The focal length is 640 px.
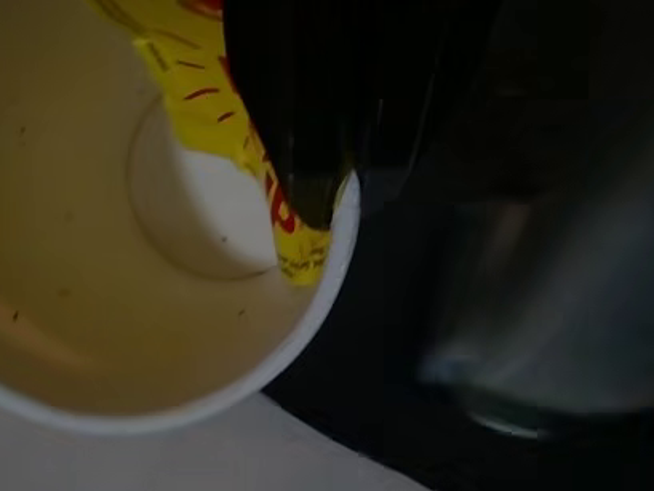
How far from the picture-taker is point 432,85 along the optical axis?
2.85 inches

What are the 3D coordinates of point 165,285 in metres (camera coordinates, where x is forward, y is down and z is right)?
(0.164, 0.011, -0.043)

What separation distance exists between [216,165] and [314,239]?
0.077 meters

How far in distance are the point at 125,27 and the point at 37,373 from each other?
0.062 metres

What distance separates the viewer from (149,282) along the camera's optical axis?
0.162 m

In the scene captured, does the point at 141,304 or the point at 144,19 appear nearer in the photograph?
the point at 144,19

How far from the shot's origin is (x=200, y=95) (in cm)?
12.2

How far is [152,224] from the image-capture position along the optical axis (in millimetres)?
172

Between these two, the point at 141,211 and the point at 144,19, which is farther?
the point at 141,211

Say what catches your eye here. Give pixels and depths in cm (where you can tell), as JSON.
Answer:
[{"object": "paper cup", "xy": [10, 216]}, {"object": "yellow printed wrapper", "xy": [186, 39], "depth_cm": 9.9}]

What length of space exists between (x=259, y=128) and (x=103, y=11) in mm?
36

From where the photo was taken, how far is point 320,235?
98mm

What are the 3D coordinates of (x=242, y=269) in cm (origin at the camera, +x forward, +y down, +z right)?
(17.2, 0.7, -2.3)

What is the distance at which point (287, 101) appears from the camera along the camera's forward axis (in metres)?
0.073

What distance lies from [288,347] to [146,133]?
0.312 feet

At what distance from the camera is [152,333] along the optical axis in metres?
0.146

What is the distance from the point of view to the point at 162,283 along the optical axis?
0.164m
